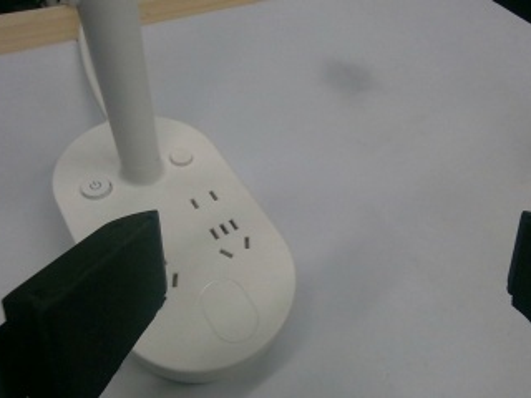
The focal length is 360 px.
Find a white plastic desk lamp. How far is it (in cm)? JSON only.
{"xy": [141, 165], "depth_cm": 20.5}
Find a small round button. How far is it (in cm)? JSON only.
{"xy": [97, 186], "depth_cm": 20.8}
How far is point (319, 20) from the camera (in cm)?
43.3
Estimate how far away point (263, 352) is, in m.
0.186
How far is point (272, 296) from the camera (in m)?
0.194
